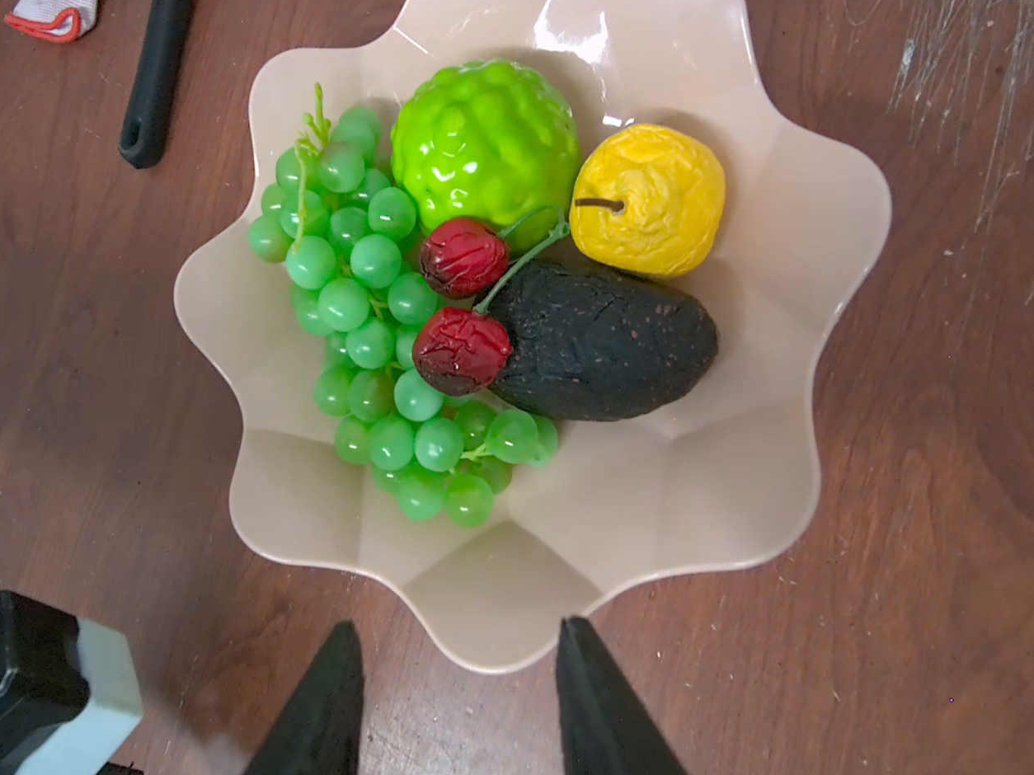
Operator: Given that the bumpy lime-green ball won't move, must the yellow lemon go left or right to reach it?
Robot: left
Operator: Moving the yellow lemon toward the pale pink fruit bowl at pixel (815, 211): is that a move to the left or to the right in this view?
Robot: right
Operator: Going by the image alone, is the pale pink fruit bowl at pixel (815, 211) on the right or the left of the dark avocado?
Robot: right
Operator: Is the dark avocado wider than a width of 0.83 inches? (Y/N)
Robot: Y.
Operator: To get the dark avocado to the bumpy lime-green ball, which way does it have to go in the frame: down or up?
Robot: up
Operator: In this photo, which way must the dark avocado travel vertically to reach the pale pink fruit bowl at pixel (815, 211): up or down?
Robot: up
